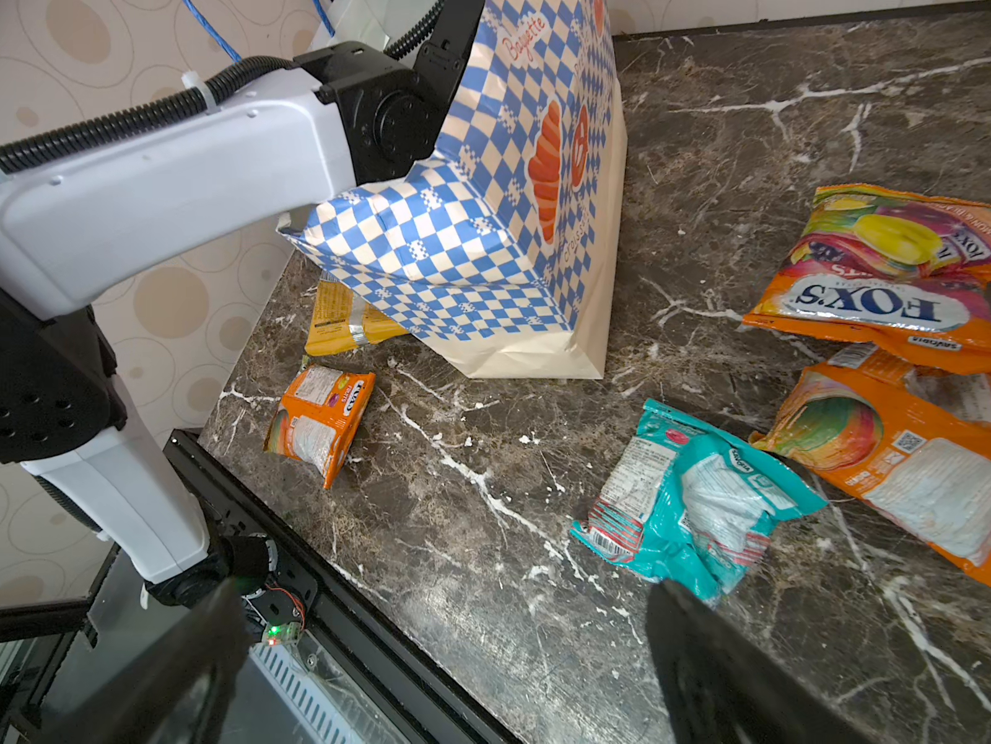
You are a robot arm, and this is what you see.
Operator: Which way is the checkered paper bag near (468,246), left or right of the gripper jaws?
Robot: right
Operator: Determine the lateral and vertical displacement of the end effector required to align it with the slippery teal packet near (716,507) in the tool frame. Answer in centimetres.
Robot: right: 19.9 cm / down: 13.7 cm
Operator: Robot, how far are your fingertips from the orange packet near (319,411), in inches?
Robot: about 17.5 in
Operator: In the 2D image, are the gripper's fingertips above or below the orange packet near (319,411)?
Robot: below
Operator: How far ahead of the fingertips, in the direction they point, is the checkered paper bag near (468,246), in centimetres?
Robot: about 18.3 cm
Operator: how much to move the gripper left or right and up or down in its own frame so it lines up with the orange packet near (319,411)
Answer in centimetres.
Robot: left: 16.0 cm / down: 18.4 cm
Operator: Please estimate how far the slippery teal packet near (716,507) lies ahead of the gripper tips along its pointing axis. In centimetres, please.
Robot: about 17.4 cm
